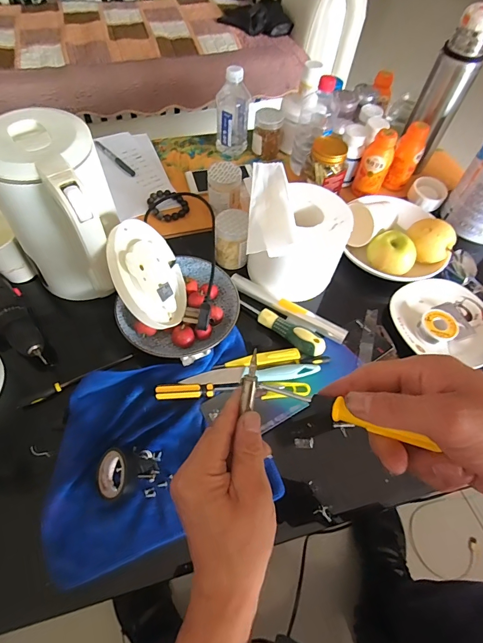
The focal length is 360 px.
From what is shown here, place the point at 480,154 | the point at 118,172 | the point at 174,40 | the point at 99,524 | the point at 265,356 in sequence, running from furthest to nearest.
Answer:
the point at 174,40 > the point at 118,172 > the point at 480,154 > the point at 265,356 > the point at 99,524

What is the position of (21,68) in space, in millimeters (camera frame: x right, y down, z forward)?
(-615, -707, 1022)

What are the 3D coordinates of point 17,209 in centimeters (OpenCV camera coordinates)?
(-25.9, -13.0, 42.0)

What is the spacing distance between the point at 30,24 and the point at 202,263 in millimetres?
1135

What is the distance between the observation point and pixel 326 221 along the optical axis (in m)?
0.519

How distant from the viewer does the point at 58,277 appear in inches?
20.73

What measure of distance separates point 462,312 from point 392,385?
0.427 meters

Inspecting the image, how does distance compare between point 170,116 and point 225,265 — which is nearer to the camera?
point 225,265

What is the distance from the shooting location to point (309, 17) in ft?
3.703

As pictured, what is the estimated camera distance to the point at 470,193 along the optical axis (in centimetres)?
63.9

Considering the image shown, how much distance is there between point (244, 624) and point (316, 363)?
1.097 ft

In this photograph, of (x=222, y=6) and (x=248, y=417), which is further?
(x=222, y=6)

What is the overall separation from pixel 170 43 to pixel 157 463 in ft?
4.113

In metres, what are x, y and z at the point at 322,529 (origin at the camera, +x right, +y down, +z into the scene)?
(0.146, 0.375, 0.653)

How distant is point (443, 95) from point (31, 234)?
2.315 feet

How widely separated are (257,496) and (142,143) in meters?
0.742

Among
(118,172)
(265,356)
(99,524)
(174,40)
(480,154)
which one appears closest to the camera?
(99,524)

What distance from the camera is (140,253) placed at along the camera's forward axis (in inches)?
18.16

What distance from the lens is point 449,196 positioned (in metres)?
0.698

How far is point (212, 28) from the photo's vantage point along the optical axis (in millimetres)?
1178

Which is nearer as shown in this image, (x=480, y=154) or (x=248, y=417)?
(x=248, y=417)

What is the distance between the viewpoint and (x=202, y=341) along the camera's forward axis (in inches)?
20.83

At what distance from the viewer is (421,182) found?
711mm
